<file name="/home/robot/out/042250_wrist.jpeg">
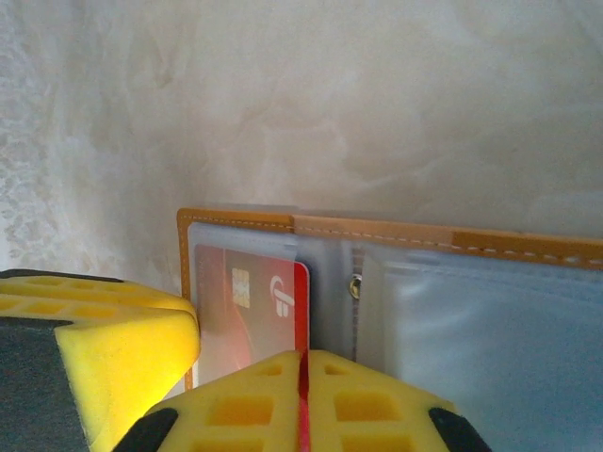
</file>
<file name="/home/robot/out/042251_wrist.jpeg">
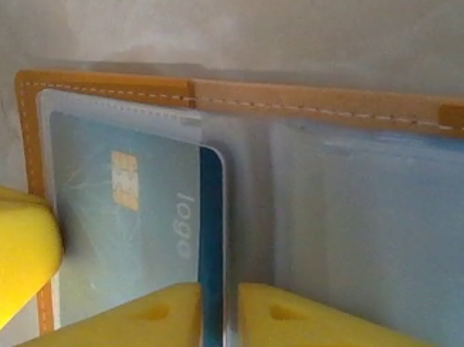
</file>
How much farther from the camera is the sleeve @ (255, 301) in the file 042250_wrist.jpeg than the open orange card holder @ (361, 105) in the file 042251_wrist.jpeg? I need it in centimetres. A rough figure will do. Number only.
3

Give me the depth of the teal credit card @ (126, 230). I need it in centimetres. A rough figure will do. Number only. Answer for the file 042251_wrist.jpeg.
11

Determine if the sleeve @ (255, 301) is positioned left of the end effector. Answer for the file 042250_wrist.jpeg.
yes

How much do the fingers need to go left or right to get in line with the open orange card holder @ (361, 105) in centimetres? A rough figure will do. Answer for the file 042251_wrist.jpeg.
2 right

